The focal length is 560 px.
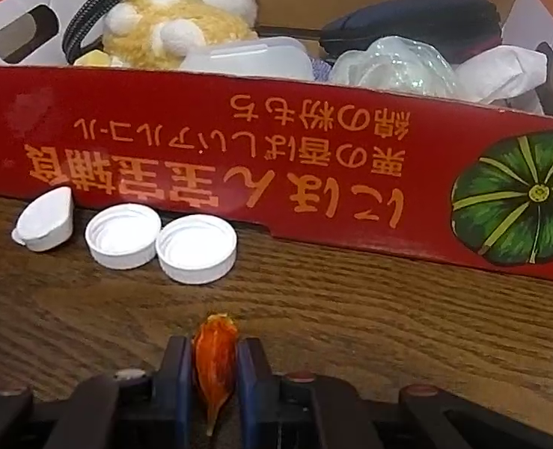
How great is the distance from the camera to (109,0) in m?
0.29

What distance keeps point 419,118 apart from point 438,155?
0.051ft

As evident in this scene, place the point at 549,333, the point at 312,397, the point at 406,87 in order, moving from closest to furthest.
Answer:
the point at 312,397 < the point at 549,333 < the point at 406,87

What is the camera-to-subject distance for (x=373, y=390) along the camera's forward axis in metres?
0.17

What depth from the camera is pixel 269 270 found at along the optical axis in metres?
0.21

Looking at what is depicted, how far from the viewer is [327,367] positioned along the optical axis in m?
0.18

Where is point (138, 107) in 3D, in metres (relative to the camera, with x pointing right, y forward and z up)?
(-0.048, 0.189, 0.041)

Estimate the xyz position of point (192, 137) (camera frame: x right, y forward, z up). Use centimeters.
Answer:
(-2.9, 19.3, 3.1)

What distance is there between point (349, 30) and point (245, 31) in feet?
0.18

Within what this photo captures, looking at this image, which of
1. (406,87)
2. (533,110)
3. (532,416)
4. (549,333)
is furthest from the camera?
(533,110)

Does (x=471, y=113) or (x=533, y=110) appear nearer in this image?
(x=471, y=113)

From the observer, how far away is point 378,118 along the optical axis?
0.569ft

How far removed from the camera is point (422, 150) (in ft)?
0.58

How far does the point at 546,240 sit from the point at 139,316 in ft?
0.50

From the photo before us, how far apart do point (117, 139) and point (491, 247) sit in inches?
5.75

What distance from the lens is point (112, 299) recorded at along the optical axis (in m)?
0.20

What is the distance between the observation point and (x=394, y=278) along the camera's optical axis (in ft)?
0.68

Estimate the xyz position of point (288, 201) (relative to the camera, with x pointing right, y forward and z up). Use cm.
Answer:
(0.4, 20.5, 0.8)

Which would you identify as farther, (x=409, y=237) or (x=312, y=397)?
(x=409, y=237)

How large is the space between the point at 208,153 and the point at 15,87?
8.1cm

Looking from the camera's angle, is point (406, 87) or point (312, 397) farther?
point (406, 87)

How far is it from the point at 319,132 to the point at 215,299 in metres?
0.07

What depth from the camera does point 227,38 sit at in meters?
0.28
